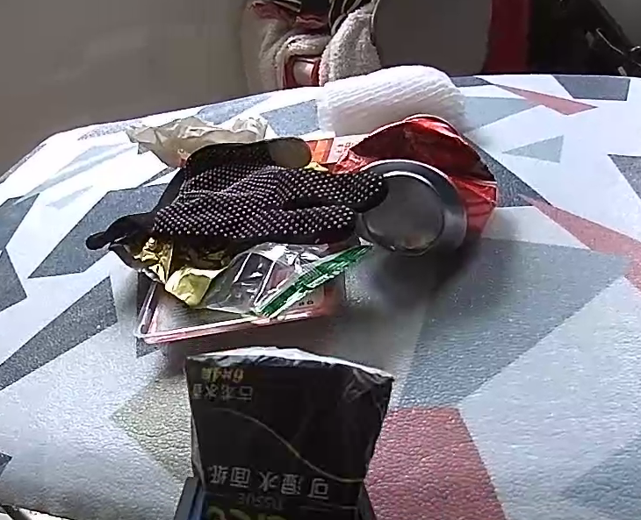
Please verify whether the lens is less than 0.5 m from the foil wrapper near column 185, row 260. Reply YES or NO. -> YES
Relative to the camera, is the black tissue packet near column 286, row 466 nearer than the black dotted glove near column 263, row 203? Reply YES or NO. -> YES
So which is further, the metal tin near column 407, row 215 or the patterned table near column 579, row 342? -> The metal tin
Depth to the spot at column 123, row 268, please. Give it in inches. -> Approximately 14.3 in
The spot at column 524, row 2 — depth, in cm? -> Approximately 96.7 cm
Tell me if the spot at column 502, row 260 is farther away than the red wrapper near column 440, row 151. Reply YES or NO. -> NO
